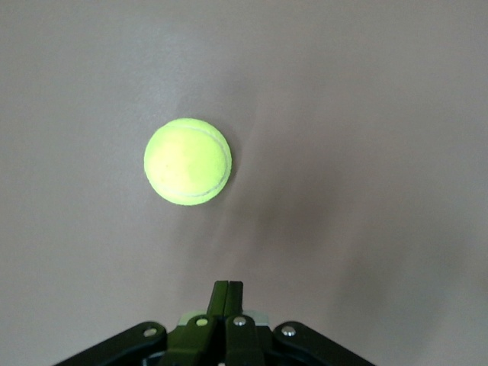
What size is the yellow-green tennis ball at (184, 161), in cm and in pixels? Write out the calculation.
Real size ~ 6.1 cm
Edges: (144, 161), (231, 161)
Apparent size = 231 - 144 = 87 px
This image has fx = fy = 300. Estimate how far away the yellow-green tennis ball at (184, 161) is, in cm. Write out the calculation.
Distance from the camera = focal length * real size / apparent size = 300 * 6.1 / 87 = 21.0 cm
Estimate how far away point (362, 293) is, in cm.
28.3
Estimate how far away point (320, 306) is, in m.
0.281
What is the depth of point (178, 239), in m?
0.259
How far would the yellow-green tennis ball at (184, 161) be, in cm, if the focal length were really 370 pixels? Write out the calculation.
Distance from the camera = focal length * real size / apparent size = 370 * 6.1 / 87 = 25.9 cm
